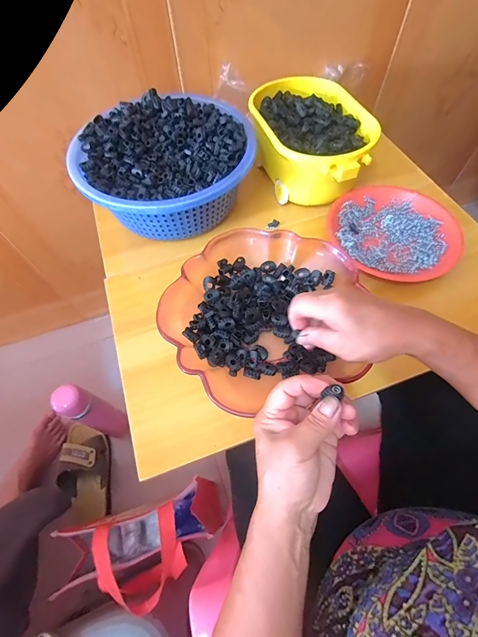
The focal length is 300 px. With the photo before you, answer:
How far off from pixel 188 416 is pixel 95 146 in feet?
1.397

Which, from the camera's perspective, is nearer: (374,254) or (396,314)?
(396,314)

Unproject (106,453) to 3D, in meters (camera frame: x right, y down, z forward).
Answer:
(-0.333, 0.341, 0.758)

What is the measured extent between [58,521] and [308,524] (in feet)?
2.133

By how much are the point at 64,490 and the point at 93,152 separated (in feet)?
2.392

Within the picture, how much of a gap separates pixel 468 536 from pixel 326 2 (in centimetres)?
82.7

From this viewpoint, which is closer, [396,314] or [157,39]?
[396,314]

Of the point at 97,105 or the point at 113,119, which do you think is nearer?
the point at 113,119

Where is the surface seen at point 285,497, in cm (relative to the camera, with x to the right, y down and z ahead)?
(3.6, 13.9, 23.3)

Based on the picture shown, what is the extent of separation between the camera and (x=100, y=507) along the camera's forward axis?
74.9 cm

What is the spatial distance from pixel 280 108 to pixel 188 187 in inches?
9.76

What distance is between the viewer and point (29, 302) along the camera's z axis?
87.4 cm

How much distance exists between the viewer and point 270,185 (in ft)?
1.814

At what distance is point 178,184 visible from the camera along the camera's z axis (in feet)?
1.400

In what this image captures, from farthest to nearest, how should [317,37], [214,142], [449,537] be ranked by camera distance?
[317,37] → [214,142] → [449,537]

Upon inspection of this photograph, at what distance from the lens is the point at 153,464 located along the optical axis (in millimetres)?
340

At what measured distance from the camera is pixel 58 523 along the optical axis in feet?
2.092

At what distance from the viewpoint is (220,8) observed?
49.6 cm

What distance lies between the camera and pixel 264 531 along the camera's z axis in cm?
23.8

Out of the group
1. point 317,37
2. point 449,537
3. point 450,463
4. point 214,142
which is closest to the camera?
point 449,537

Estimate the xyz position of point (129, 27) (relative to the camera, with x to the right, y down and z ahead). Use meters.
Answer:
(-0.169, -0.448, 0.472)

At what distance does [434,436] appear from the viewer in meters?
0.526

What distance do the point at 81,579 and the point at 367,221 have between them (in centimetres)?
72.5
